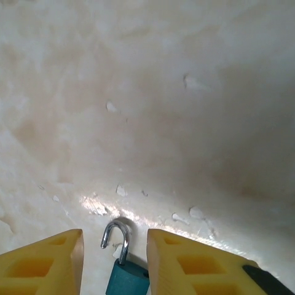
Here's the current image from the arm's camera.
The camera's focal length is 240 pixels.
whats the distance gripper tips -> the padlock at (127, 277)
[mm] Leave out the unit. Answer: 68
